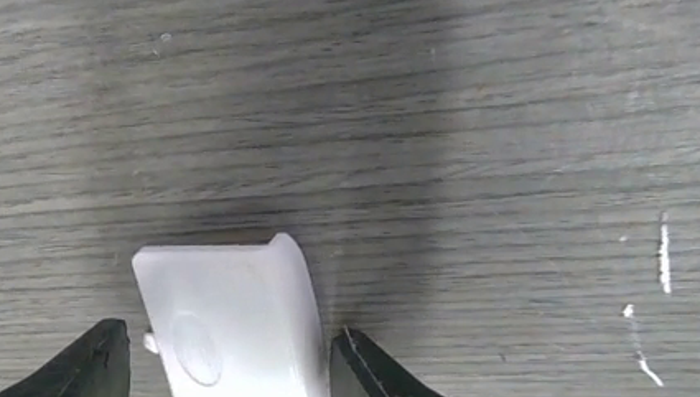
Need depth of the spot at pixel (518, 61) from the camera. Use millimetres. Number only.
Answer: 124
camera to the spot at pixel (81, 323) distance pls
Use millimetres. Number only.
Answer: 156
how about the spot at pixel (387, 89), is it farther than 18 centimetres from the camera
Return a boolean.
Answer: False
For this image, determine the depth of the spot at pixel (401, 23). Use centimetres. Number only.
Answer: 12.3
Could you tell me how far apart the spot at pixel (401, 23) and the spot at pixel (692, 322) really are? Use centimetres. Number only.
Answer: 7.9
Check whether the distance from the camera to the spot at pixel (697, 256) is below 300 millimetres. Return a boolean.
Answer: True
